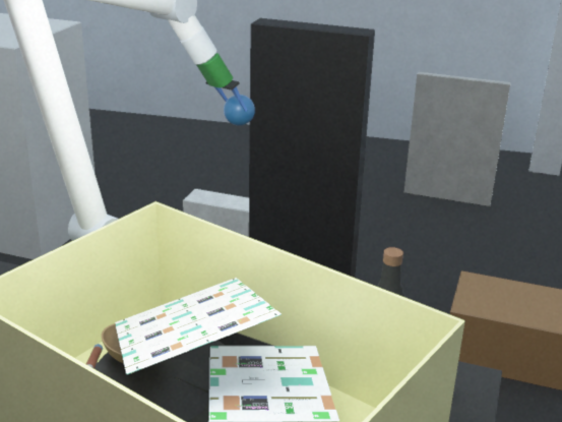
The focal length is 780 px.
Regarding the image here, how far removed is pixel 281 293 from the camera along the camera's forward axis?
1.29 m

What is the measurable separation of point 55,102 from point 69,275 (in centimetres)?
28.1

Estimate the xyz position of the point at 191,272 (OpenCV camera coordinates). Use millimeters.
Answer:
(-161, 110, 1412)

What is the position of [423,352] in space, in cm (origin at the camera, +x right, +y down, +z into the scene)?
(21.0, 20.8, 115.6)

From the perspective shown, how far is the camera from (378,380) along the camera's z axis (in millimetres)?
1230

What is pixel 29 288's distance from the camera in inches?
47.99

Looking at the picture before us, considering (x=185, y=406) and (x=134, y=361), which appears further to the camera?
(x=185, y=406)

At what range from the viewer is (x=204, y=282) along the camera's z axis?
140.0cm

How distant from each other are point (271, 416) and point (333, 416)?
0.264ft

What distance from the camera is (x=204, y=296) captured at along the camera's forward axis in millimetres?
1247

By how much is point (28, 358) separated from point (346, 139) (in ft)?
4.92

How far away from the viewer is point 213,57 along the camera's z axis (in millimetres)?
1595

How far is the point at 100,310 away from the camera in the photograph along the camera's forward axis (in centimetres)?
136.5

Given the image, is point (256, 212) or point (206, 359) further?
point (256, 212)

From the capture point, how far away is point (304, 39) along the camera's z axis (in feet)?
7.56

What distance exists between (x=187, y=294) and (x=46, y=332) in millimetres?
273

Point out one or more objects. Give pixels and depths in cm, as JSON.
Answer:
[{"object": "book", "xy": [269, 395], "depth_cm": 106.6}, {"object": "ball", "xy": [238, 112], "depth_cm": 165.5}]

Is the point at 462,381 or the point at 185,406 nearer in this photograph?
the point at 185,406
